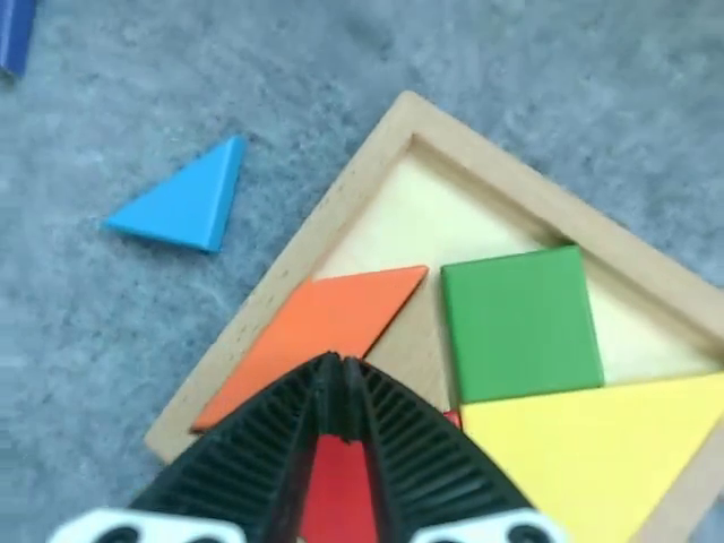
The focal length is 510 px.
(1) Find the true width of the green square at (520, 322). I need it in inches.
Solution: 1.4 inches
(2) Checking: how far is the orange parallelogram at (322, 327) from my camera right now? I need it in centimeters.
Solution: 13.3 centimeters
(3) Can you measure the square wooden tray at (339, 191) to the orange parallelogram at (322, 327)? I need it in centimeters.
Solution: 3.7 centimeters
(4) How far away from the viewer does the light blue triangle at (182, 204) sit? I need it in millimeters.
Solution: 141 millimeters
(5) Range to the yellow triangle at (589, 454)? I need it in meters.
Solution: 0.121 meters
